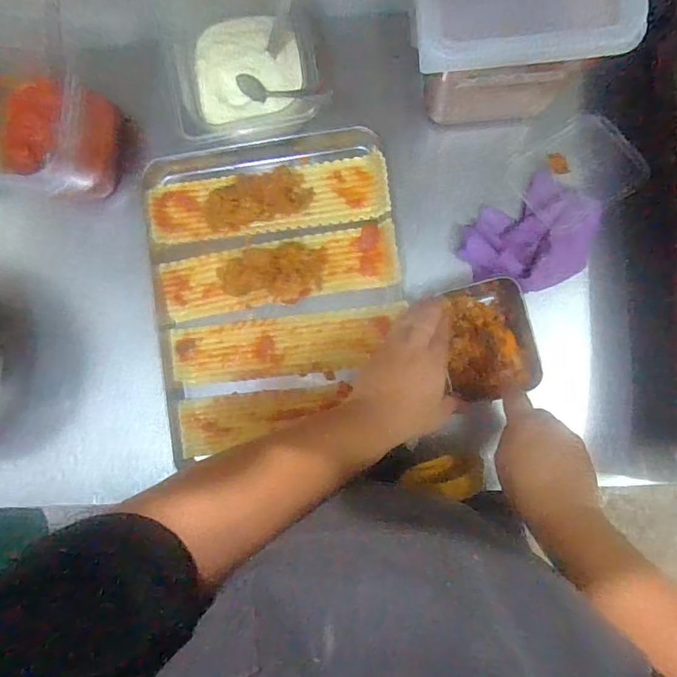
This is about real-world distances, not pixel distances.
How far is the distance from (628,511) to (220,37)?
55.13 inches

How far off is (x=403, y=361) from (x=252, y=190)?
0.289 metres

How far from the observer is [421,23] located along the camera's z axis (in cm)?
41.5

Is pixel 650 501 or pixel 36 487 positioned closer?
pixel 36 487

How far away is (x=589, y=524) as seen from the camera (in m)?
0.413

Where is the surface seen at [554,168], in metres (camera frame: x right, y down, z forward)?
(0.253, -0.200, 0.561)

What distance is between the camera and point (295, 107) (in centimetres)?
51.6

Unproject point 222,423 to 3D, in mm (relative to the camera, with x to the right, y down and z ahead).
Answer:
(-146, 107, 606)

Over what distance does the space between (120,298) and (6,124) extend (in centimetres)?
24.0

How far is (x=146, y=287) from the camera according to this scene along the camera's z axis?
0.626m

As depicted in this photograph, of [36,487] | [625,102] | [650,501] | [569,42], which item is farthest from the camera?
[650,501]

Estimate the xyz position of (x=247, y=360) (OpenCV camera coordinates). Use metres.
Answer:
(-0.116, 0.028, 0.608)

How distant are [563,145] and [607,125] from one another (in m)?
0.049

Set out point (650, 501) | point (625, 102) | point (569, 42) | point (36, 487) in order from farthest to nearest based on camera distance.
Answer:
point (650, 501) > point (36, 487) > point (625, 102) > point (569, 42)

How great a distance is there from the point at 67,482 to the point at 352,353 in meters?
0.413

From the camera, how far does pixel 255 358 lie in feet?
1.993

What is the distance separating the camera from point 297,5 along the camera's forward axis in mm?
506

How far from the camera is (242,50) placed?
1.877 ft

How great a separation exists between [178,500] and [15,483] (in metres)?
0.483

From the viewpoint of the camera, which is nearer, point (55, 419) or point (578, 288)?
point (578, 288)

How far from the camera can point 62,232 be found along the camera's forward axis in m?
0.638

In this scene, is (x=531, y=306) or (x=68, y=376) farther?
(x=68, y=376)

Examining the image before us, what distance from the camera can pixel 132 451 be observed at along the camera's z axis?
630 mm
